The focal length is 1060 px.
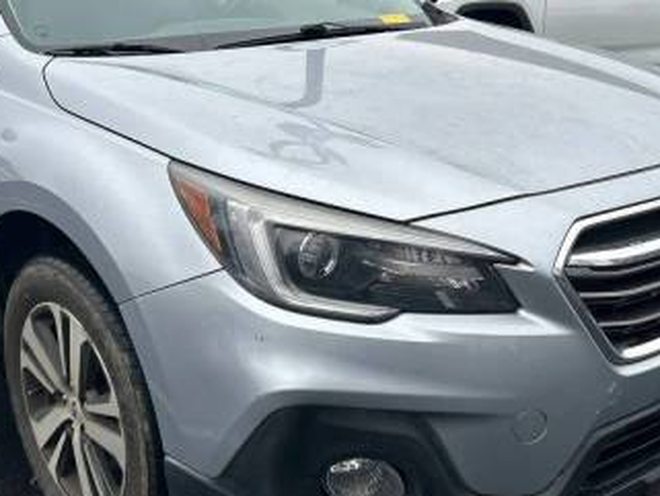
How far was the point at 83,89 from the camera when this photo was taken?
8.56 feet

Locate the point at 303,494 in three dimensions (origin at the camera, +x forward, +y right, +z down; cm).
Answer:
(216, -6, 50)

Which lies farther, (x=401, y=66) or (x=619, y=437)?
(x=401, y=66)

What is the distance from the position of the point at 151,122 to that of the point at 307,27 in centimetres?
107

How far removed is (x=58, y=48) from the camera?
289cm

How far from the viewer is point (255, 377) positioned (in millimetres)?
2095

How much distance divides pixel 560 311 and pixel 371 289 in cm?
38

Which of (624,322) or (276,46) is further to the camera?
(276,46)

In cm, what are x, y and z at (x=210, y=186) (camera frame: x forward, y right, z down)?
(224, -25, -13)

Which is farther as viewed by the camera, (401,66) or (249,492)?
(401,66)

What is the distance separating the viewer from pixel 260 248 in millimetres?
2157

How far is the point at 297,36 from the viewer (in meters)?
3.28

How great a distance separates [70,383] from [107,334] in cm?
35

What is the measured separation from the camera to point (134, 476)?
2.45 metres

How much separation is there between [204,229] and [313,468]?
0.54 metres

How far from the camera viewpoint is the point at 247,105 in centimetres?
252

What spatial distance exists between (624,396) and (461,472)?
38cm

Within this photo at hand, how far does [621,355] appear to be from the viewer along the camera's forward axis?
2233 mm

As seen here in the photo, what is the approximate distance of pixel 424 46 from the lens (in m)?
3.25

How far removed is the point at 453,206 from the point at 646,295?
0.47m

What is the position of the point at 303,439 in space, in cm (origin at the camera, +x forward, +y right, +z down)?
(210, -5, 38)
